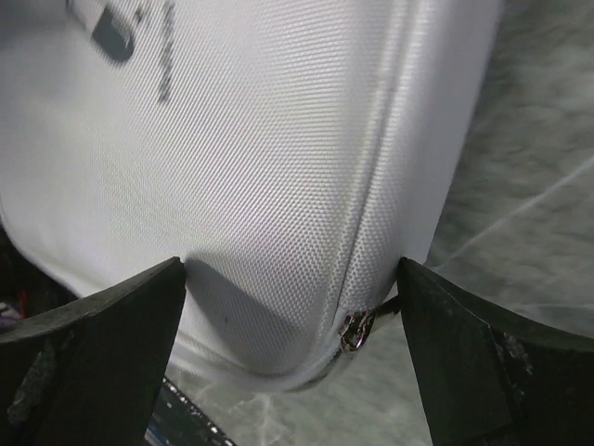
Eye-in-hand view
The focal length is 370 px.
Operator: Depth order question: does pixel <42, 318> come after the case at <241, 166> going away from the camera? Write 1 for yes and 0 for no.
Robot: 0
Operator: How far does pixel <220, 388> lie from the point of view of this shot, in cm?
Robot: I'd estimate 28.7 cm.
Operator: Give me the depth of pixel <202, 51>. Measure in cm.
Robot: About 13.2 cm from the camera.
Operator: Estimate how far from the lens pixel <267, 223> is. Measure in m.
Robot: The depth is 0.127 m.
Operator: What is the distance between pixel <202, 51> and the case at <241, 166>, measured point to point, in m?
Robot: About 0.045 m apart.
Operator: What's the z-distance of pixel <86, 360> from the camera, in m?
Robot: Maybe 0.082 m.
